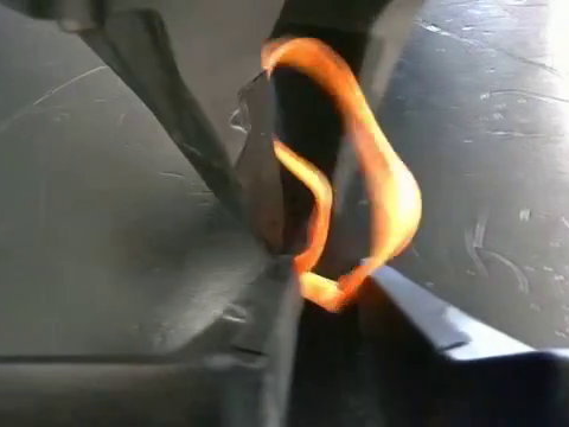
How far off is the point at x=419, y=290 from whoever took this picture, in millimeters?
82 mm
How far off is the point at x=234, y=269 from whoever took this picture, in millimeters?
111 mm
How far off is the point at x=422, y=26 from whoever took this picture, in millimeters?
137 mm
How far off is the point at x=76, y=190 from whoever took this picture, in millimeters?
120 mm
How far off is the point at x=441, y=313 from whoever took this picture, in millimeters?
71 mm
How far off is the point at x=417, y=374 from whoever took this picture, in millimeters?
67 mm
